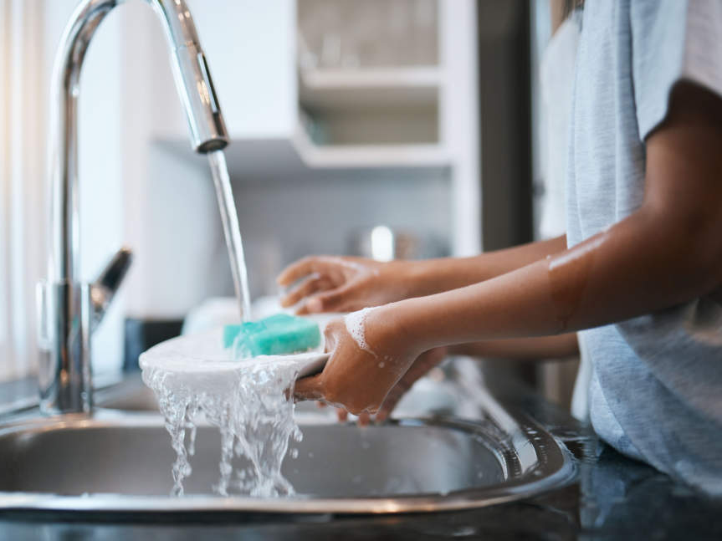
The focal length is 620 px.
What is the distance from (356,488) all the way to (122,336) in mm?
702

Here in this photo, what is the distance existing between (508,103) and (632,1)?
5.05 ft

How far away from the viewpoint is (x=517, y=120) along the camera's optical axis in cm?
184

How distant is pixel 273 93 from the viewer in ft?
4.69

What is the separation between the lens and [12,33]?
1069mm

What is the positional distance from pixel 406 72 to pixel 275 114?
421mm

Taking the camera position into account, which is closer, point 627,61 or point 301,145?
point 627,61

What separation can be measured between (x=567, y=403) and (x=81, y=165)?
49.4 inches

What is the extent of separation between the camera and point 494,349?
2.64 feet

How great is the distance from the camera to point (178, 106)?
139 centimetres

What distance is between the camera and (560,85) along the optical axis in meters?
0.81

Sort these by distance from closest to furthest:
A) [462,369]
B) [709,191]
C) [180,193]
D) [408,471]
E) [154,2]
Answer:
[709,191] → [154,2] → [408,471] → [462,369] → [180,193]

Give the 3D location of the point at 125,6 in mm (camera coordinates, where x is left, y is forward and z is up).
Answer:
(475, 1247, 534)

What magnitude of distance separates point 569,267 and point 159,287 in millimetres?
1175

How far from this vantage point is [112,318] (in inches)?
47.4

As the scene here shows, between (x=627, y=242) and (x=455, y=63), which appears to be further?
(x=455, y=63)

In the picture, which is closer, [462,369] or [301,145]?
[462,369]

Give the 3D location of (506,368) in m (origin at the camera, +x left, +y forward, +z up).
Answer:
(-0.30, 1.29, -0.20)

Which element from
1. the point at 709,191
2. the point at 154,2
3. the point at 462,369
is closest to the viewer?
the point at 709,191

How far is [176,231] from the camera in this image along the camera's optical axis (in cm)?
152

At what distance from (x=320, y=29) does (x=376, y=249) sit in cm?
68

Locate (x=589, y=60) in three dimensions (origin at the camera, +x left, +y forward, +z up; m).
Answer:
(-0.17, 0.47, 0.16)

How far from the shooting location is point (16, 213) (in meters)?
1.06
